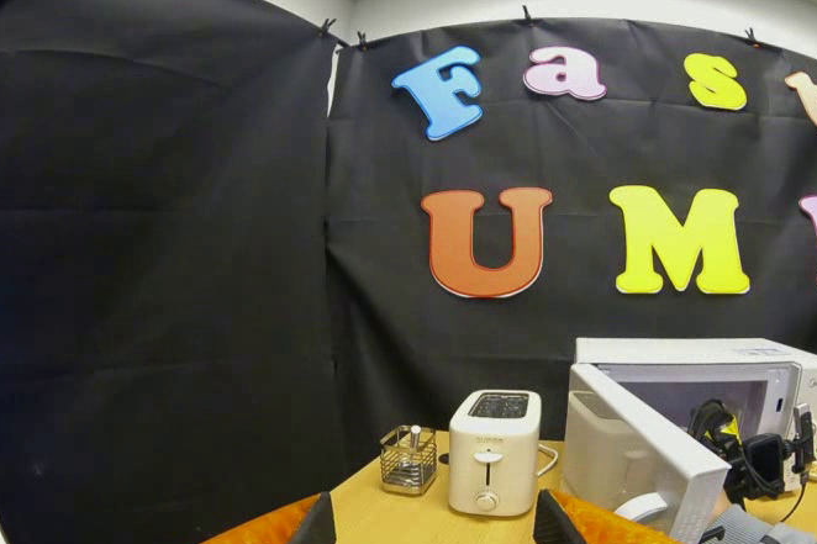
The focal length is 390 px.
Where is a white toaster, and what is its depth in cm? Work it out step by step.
Position in the image: (495, 421)
Edges: (449, 450), (537, 454)
Size in the image = √((537 - 449)² + (454 - 450)²) = 88 px
Physical size ≈ 11.3 cm
Depth = focal length · physical size / size in the image = 390 · 11.3 / 88 = 50.1 cm
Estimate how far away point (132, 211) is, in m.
0.526
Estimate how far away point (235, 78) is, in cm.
63.4
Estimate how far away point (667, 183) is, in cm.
76.8
